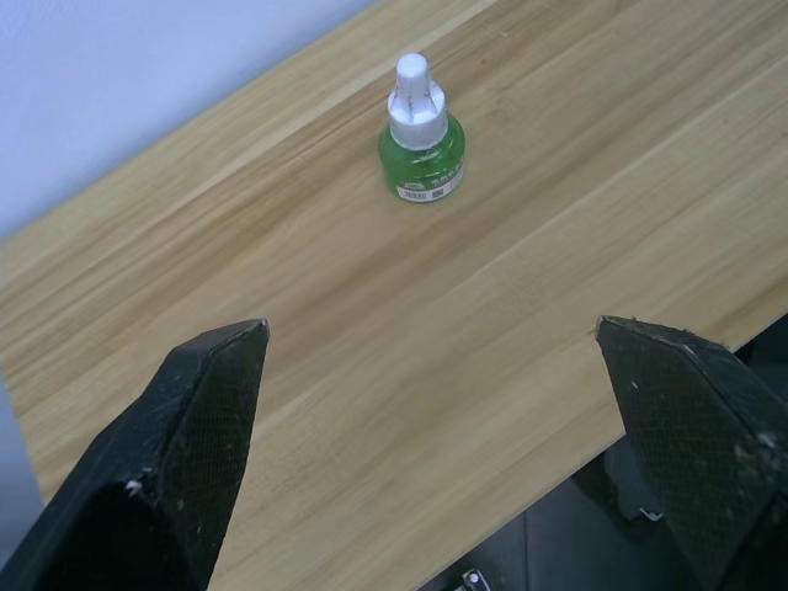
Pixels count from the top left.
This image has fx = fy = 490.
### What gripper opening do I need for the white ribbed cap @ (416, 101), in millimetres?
25 millimetres

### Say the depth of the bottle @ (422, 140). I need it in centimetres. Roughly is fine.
22 centimetres

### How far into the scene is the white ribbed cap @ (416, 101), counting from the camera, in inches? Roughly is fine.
8 inches

